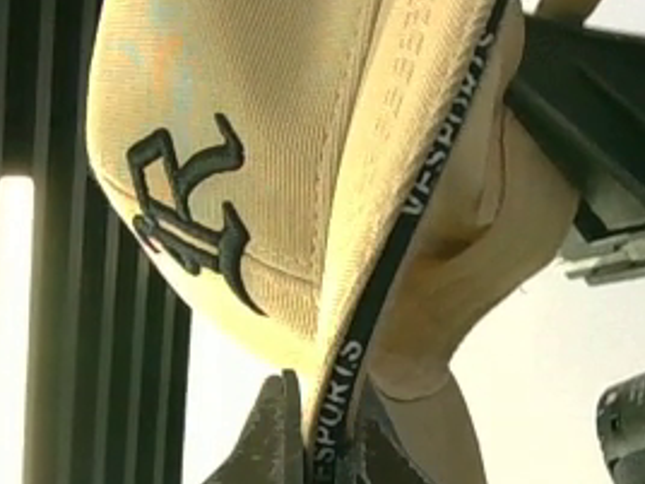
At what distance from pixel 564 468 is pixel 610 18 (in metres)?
0.406

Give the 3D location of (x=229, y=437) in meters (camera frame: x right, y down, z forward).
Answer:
(-0.099, 0.210, 1.003)

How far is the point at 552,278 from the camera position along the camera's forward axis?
2.819ft

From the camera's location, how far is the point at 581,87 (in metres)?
0.275

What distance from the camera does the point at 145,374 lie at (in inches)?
109.67

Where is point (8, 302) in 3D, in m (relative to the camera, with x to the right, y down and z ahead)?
(-0.753, 0.146, 2.260)

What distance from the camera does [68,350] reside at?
2.487 m

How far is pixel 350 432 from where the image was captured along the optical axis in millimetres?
112

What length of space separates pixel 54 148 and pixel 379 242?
2.393m

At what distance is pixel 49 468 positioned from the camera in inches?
96.94

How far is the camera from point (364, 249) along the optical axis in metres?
0.111

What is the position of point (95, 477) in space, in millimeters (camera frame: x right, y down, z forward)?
(-640, 666, 2620)

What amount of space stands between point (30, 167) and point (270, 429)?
91.59 inches

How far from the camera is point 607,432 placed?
1.204 feet

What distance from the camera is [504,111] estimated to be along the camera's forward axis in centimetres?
27.7

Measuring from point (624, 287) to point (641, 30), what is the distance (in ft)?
0.731
